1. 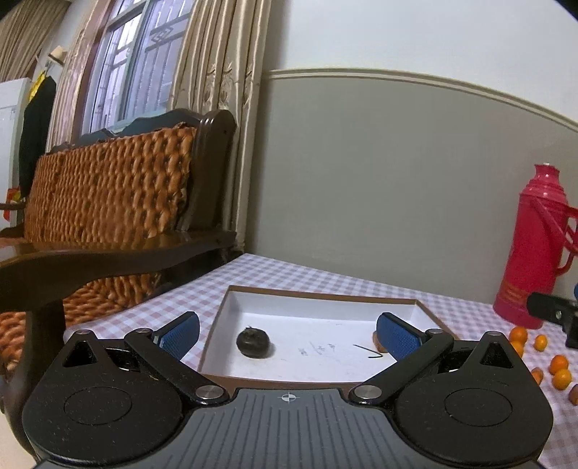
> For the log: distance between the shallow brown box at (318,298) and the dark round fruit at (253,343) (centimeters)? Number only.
15.1
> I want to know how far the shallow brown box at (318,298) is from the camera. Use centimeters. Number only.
42.9
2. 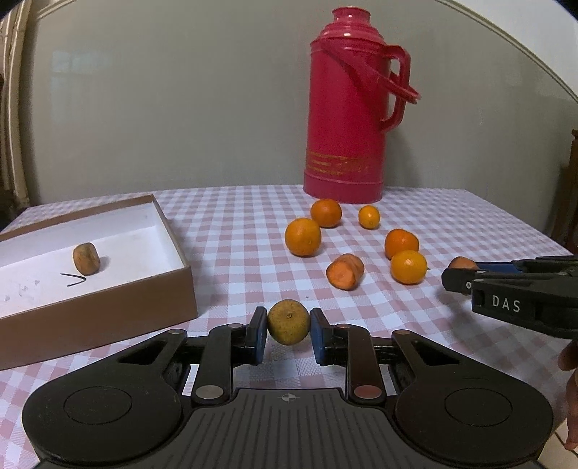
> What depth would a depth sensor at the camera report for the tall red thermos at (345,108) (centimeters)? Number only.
38.6
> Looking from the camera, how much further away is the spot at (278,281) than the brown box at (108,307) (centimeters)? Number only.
9.8
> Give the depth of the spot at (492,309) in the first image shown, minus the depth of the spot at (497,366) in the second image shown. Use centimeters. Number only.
36.6
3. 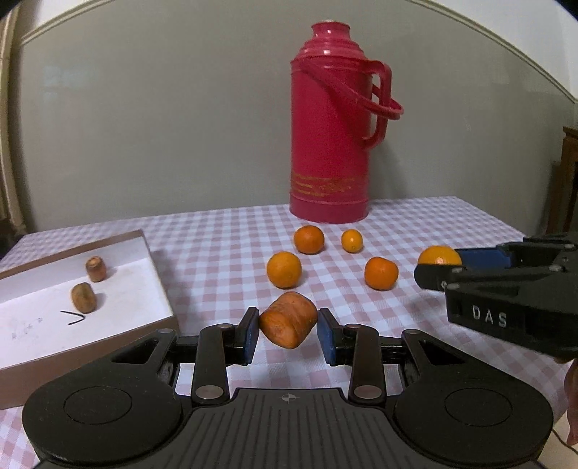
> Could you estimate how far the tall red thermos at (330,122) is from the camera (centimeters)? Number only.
39.3
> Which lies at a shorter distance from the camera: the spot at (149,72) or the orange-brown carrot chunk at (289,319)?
orange-brown carrot chunk at (289,319)
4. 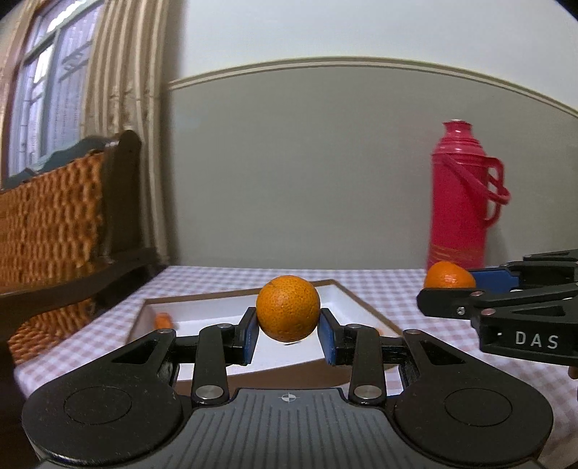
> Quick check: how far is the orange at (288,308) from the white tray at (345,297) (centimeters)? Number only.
32.0
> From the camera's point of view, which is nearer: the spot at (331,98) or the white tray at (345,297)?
white tray at (345,297)
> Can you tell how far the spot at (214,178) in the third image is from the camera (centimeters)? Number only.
54.7
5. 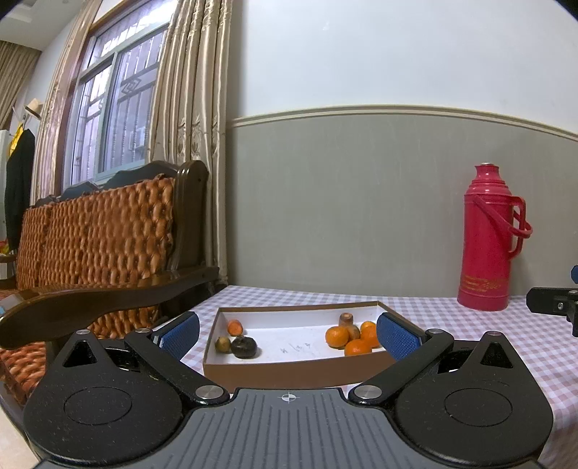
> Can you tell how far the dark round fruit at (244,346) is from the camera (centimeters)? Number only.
39.2
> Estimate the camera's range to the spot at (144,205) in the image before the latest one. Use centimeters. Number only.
69.1
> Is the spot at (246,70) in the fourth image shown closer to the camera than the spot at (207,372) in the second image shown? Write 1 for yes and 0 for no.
0
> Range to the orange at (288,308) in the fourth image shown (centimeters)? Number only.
13.3
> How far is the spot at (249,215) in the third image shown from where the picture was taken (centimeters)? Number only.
50.2
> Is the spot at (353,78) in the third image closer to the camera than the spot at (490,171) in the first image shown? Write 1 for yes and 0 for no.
1
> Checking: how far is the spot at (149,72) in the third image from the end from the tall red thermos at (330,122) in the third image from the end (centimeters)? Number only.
39.3
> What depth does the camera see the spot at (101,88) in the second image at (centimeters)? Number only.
40.6
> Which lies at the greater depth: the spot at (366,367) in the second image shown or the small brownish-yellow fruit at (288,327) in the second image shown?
small brownish-yellow fruit at (288,327) in the second image shown
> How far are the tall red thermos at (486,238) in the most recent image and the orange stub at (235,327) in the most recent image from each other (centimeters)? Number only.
60.4
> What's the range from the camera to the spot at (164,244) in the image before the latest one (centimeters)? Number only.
72.9
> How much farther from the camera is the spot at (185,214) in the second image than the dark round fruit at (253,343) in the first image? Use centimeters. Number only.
7.1
